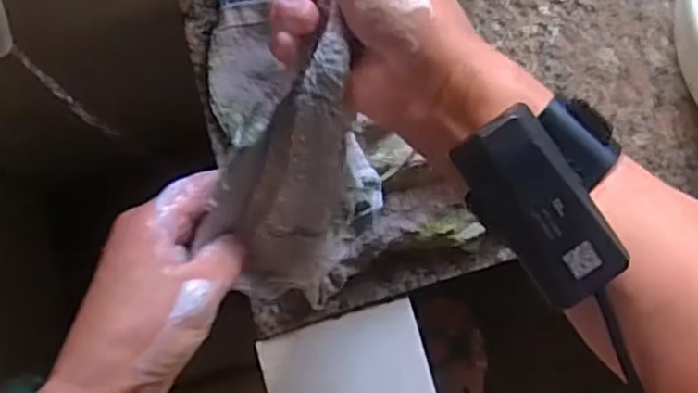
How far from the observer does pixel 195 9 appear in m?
0.512

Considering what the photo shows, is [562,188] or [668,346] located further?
[668,346]

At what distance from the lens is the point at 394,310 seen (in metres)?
0.486

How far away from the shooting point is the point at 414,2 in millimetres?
282

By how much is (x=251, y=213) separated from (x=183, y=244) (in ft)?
0.119

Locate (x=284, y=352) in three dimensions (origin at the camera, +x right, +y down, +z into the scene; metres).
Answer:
(-0.042, 0.104, 0.489)

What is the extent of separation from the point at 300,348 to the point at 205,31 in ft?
0.765

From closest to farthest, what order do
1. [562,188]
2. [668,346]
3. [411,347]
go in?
[562,188] < [668,346] < [411,347]

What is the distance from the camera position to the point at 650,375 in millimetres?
274

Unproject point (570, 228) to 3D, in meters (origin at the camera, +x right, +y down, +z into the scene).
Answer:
(0.076, 0.011, 0.237)

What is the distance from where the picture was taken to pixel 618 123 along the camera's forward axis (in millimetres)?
485

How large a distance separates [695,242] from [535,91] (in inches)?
3.34

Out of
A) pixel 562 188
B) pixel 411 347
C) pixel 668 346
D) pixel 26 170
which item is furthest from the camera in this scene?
pixel 26 170

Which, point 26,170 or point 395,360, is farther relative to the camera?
point 26,170

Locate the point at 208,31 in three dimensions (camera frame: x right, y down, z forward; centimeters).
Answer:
(-10.0, -11.9, 51.1)

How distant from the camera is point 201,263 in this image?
343 mm

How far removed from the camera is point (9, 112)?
88.4 cm

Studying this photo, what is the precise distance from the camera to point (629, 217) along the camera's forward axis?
267mm

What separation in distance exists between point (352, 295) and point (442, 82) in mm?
229

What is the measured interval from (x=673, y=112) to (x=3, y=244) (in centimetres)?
81.4

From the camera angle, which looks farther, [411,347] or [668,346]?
[411,347]

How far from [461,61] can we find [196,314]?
16.3 centimetres

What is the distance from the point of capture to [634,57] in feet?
1.594
